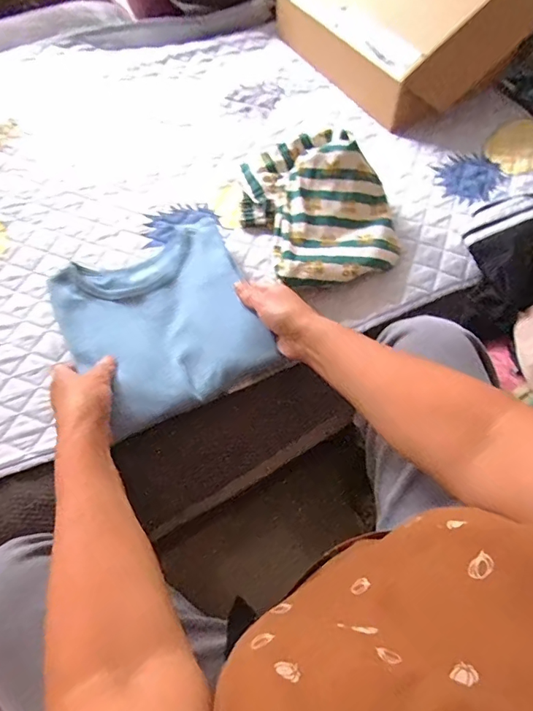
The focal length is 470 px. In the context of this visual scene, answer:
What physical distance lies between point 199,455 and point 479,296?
43.2 centimetres

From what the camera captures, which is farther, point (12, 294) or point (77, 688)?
point (12, 294)

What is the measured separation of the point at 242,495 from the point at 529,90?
2.764ft

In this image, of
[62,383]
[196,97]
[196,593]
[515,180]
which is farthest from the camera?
[196,97]

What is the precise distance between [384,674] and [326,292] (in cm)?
45.1

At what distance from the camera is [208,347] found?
1.821 feet

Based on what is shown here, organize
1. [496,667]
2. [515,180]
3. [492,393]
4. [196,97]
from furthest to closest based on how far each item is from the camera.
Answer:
[196,97] > [515,180] > [492,393] > [496,667]

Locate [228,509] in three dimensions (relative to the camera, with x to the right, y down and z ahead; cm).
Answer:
(-4.7, 19.4, 59.1)

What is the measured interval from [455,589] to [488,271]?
0.49m

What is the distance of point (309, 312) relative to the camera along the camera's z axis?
1.697 feet

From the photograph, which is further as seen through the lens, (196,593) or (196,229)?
(196,229)

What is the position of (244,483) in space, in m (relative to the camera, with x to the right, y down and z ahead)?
(-0.027, 0.164, 0.600)

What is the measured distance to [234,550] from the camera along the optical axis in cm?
57.5

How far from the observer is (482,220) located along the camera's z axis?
0.68 metres

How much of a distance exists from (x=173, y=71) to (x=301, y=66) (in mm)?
240

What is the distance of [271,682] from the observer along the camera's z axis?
26.0cm

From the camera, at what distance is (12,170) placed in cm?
74.0

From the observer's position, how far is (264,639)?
0.30 metres

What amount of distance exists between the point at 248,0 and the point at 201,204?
1.647 feet

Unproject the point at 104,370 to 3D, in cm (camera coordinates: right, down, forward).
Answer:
(-17.6, 1.6, 50.9)

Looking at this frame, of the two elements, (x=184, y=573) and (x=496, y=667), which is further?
(x=184, y=573)

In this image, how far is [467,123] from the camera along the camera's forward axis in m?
0.78

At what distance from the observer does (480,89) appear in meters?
0.76
